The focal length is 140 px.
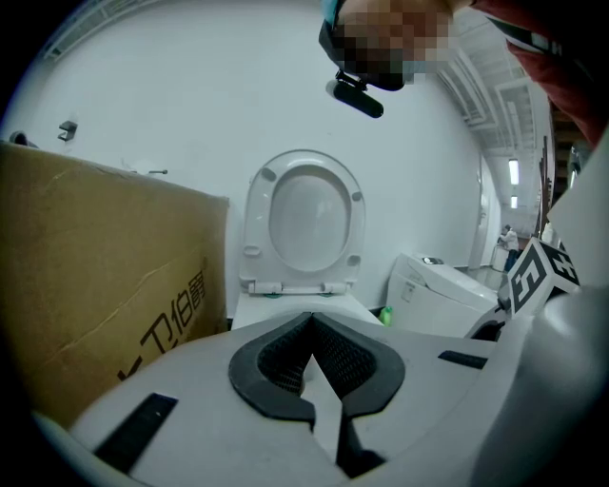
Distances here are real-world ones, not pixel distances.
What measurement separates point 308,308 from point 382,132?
3.010ft

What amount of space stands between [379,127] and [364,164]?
262 mm

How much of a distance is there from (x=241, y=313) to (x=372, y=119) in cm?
100.7

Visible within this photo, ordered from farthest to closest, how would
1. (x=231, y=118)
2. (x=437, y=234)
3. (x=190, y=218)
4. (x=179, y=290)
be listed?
(x=437, y=234) → (x=231, y=118) → (x=190, y=218) → (x=179, y=290)

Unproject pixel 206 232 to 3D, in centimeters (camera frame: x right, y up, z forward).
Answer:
(-26.0, 2.3, 33.1)

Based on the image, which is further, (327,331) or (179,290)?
(179,290)

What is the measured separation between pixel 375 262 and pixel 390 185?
0.438m

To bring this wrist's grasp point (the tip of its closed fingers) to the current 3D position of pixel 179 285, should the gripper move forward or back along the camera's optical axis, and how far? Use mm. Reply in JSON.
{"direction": "forward", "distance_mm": 94}

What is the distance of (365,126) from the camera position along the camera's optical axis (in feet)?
1.960

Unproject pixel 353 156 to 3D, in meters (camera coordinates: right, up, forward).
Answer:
(0.221, 0.405, 0.611)

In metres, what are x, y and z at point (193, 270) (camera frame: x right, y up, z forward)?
(-0.248, -0.064, 0.266)

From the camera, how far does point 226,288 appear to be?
0.557 metres

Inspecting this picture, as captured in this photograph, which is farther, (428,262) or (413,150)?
(413,150)

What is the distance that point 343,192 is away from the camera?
1.308 ft

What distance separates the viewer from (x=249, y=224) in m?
0.322

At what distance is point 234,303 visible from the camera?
57.8 cm

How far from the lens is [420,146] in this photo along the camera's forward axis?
0.718 meters

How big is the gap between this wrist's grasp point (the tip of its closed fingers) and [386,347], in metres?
0.062

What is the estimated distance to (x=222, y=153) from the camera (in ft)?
1.507

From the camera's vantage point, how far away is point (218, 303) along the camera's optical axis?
435mm

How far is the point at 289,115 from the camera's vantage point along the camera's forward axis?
498 millimetres

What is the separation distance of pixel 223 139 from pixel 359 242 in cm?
62.9

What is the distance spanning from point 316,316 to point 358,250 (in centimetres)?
35.2

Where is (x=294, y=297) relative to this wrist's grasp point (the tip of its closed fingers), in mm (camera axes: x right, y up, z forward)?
(-43, -103, 276)

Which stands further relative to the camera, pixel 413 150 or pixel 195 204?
pixel 413 150

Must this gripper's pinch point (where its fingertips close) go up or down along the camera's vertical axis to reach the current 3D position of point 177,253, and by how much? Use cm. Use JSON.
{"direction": "up", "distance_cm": 3.2}

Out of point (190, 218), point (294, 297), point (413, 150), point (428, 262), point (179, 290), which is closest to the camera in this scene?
point (179, 290)
